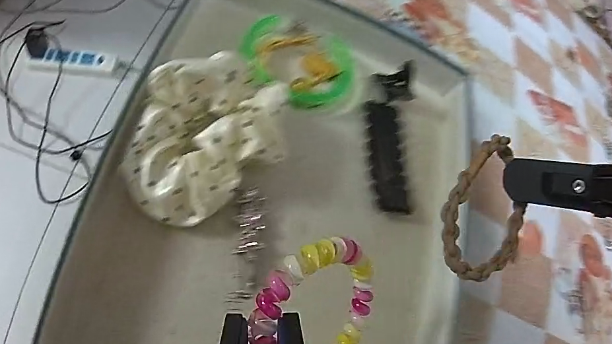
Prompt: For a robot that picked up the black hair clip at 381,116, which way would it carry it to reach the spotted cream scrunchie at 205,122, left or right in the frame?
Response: left

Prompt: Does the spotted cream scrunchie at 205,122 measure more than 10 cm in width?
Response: no

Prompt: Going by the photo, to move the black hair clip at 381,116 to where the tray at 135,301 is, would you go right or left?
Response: left

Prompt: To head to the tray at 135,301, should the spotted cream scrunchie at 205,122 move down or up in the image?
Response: down

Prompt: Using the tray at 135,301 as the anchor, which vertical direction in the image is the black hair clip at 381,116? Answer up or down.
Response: up

